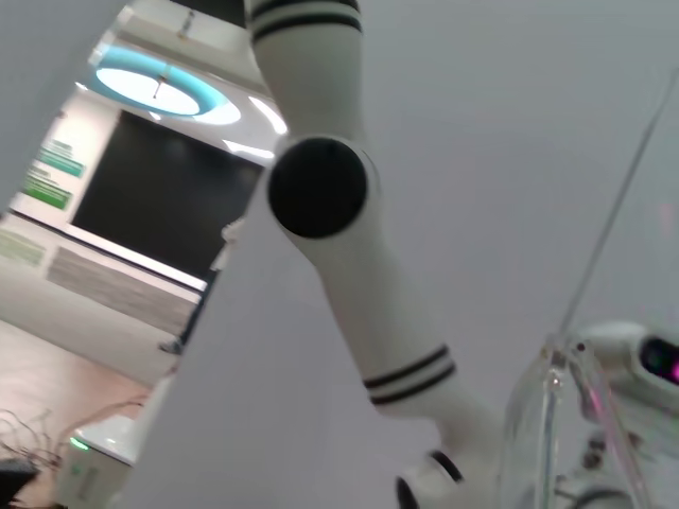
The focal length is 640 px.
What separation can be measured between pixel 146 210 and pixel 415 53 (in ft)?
13.29

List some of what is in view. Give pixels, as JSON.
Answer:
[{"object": "glasses", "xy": [539, 423]}]

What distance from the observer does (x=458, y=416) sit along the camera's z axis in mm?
396

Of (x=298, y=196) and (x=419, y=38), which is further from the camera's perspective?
(x=419, y=38)

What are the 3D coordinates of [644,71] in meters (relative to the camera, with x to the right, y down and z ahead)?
(0.317, -0.197, 0.691)

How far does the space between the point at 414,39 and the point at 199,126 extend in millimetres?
3910

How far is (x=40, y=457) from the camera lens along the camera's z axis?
2.12m

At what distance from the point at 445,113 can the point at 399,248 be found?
15.9 cm

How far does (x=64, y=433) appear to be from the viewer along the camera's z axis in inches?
93.43

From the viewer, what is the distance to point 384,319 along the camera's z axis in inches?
14.97

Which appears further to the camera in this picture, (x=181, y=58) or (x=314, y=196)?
(x=181, y=58)

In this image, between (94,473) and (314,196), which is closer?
(314,196)

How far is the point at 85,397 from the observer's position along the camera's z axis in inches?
110.19

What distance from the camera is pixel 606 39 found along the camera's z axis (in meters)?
0.70

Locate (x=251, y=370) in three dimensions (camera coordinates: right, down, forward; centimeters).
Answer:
(-10.5, 12.7, 71.6)

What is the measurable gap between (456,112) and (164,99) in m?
3.85

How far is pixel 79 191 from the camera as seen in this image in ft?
15.05

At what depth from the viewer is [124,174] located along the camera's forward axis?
4.56 meters
